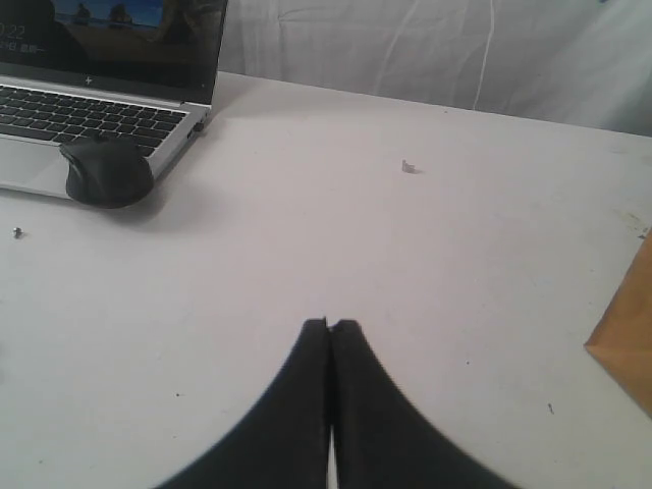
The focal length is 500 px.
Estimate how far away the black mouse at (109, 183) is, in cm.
41.5
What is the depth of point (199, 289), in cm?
36.7
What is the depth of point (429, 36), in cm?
71.7
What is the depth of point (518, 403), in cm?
31.6
